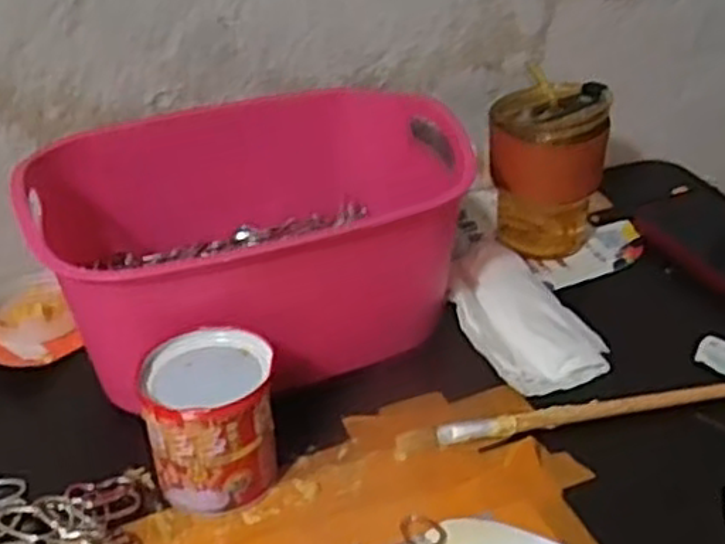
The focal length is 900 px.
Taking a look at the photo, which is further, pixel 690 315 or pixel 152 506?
pixel 690 315

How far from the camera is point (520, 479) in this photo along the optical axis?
1.622ft

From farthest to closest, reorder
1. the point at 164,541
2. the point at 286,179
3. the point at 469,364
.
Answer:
1. the point at 286,179
2. the point at 469,364
3. the point at 164,541

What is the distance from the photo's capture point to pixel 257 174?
0.656 metres

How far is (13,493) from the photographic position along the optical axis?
0.500 m

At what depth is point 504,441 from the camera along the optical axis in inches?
20.41

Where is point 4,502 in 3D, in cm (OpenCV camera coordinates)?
(-19.3, 12.4, 49.6)

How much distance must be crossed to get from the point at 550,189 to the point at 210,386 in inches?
11.99

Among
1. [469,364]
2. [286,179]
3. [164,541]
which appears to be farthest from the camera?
[286,179]

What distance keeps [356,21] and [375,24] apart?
0.050 feet

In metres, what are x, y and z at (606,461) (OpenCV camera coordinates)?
(0.138, 0.107, 0.503)

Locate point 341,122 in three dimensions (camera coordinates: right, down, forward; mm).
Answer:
(-15, -108, 647)

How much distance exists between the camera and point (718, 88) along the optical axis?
76.4 centimetres

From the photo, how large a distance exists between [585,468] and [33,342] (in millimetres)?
363

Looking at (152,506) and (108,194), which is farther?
(108,194)

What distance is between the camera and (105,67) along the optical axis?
602 mm

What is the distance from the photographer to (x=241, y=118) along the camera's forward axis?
63.2 centimetres

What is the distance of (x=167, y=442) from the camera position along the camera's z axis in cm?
45.9

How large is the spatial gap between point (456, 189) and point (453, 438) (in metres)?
0.152

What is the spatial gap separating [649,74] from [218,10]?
365 millimetres

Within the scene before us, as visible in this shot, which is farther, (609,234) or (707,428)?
(609,234)

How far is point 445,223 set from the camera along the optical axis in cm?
55.5

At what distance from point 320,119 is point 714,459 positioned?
1.134ft
